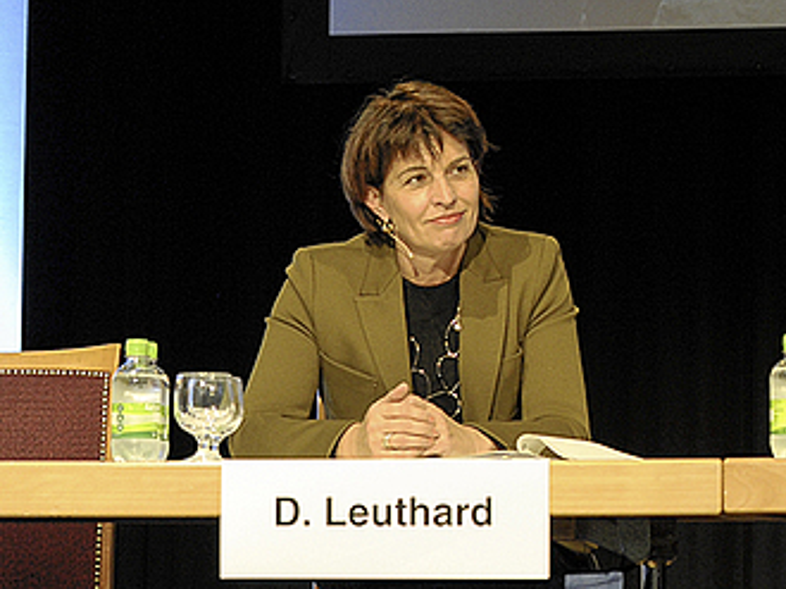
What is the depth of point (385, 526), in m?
3.52
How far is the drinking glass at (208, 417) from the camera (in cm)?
426.2
